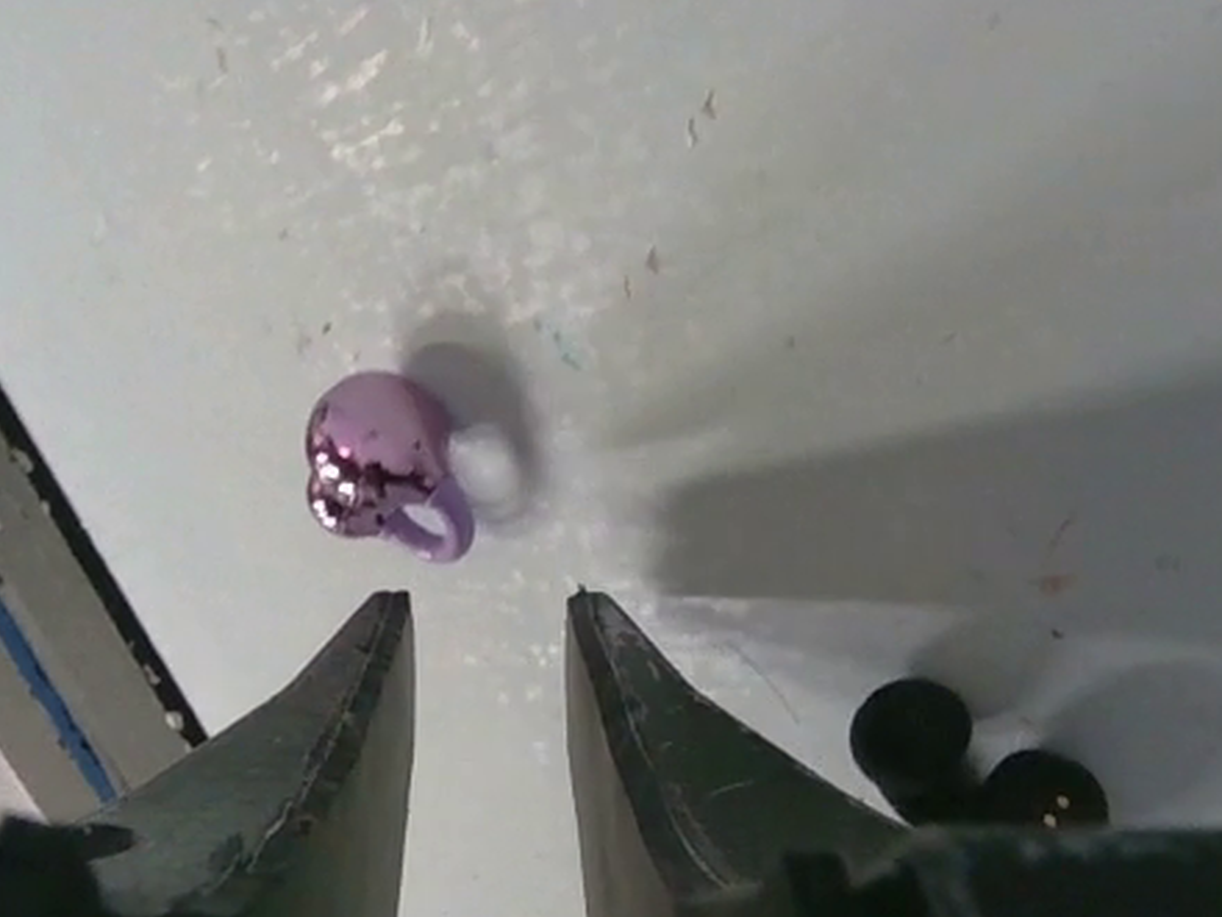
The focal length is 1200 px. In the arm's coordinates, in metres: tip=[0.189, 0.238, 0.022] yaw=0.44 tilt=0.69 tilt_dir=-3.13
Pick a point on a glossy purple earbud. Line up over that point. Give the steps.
Glossy purple earbud: pixel (381, 420)
Spot straight below the gripper: (554, 559)
Offset right in the picture ≈ -0.021 m
Offset up in the picture ≈ 0.020 m
Picture right, in the arm's axes = (cos(yaw), sin(yaw)) = (cos(0.44), sin(0.44)) = (0.905, 0.426)
Picture up, in the arm's axes = (-sin(yaw), cos(yaw)) = (-0.426, 0.905)
Move = offset right · picture right + offset up · picture up = -0.021 · (0.905, 0.426) + 0.020 · (-0.426, 0.905) = (-0.028, 0.009) m
New position = tip + move = (0.189, 0.238) + (-0.028, 0.009) = (0.161, 0.247) m
Length of the move = √((-0.028)² + 0.009²) = 0.029 m
Lined up before the move (within 0.02 m)? 0.029 ≥ 0.02, so no
